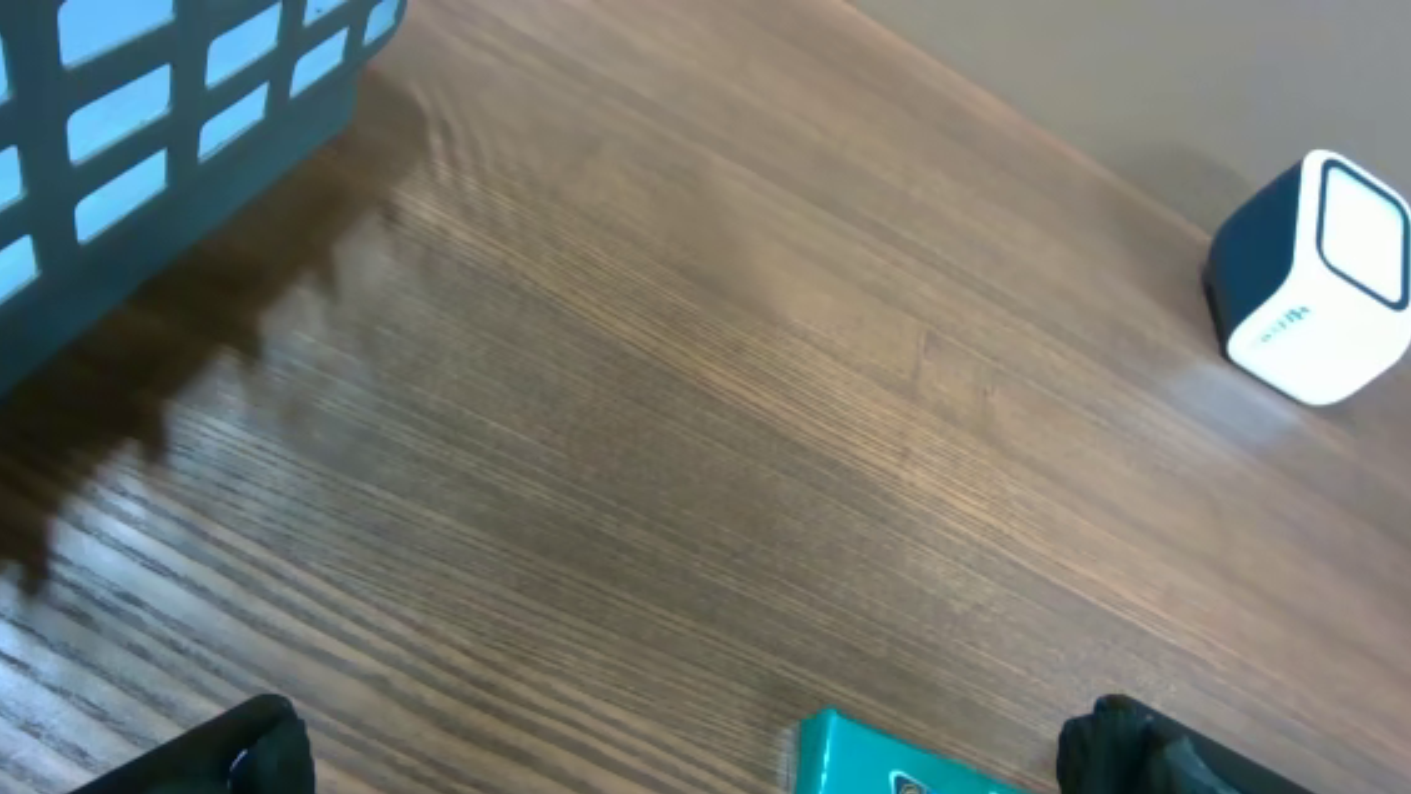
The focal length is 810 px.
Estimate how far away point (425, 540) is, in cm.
21.3
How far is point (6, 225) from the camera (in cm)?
14.6
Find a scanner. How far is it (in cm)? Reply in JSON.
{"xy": [1312, 275], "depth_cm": 43.8}
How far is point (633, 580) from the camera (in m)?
0.232
